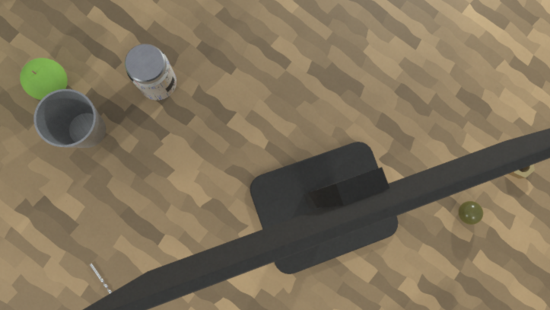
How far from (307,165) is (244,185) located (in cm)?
11.1

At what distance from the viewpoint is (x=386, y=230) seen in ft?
2.50

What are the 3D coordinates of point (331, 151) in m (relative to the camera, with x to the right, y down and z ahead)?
(0.096, -0.005, 0.773)

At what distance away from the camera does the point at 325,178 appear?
0.77m

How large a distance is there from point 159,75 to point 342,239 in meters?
0.39

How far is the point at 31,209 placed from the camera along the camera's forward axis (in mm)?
739

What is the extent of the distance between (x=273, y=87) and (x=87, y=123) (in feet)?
1.02

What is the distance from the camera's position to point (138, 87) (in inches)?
27.77

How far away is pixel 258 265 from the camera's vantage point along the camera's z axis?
30.3 centimetres

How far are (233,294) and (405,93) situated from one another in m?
0.45

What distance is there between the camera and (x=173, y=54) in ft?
2.58

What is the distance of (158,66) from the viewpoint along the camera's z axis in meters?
0.68

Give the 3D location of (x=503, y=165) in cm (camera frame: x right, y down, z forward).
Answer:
(16.4, 0.8, 32.3)

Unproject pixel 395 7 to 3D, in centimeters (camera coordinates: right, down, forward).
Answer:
(22.0, -26.8, 82.5)

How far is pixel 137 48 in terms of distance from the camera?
0.68m

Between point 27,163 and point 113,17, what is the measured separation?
0.913 ft

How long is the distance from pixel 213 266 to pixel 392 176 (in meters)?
0.52

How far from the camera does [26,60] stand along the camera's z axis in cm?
76.8
